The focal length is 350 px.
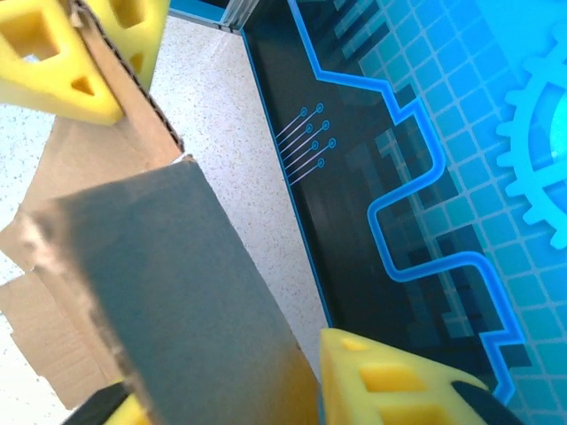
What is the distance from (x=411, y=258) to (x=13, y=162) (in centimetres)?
54.9

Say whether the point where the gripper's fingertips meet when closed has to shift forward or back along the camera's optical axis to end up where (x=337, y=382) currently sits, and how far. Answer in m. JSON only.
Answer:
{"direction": "back", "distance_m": 0.030}

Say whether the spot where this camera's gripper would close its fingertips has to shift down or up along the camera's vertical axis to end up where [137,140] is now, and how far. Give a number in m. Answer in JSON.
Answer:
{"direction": "up", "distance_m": 0.058}

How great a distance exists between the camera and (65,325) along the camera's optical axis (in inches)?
14.80

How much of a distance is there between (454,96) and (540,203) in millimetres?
167

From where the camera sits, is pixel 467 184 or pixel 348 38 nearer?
pixel 467 184

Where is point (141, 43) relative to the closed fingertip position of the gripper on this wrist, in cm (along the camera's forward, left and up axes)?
(1.0, 4.4, 8.6)

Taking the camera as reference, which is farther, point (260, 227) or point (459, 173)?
point (260, 227)

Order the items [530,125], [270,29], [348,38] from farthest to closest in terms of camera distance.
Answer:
[270,29] → [348,38] → [530,125]

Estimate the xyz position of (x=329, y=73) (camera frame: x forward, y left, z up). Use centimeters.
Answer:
(60.9, -7.8, 25.2)

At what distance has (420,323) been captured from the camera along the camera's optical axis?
0.500 meters

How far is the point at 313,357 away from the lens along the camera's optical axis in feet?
1.887

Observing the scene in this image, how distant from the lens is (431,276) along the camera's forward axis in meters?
0.483

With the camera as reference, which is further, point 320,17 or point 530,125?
point 320,17

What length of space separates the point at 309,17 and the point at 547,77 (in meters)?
0.421

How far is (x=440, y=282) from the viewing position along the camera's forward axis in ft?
1.553

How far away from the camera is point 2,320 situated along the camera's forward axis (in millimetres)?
372

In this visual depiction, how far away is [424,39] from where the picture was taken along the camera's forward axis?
471 mm

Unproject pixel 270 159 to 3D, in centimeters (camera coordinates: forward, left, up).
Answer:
(68.7, 2.8, 11.1)

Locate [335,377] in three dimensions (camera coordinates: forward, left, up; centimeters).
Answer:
(6.5, -1.0, -3.0)

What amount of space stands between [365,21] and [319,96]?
0.141m

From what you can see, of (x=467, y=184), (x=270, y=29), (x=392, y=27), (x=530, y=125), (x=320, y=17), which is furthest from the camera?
(x=270, y=29)

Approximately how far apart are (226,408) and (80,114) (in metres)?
0.088

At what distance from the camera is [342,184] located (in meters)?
0.601

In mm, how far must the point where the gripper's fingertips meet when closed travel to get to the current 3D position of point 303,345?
514

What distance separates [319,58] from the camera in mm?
626

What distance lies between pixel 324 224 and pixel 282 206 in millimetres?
87
